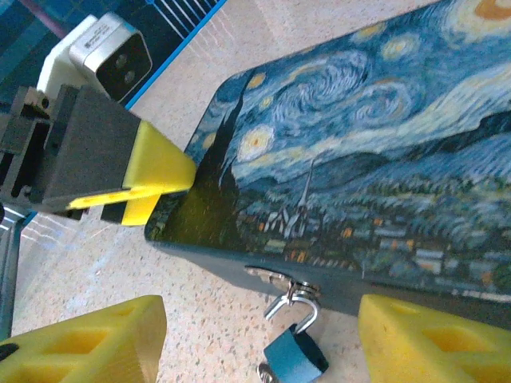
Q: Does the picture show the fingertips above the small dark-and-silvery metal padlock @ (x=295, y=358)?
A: yes
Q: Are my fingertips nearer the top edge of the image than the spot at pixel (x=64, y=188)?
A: no
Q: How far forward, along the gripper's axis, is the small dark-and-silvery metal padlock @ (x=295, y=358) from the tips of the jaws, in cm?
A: about 3.0 cm
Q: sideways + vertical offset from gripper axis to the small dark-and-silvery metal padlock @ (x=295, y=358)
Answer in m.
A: right: 0.017 m / down: 0.063 m
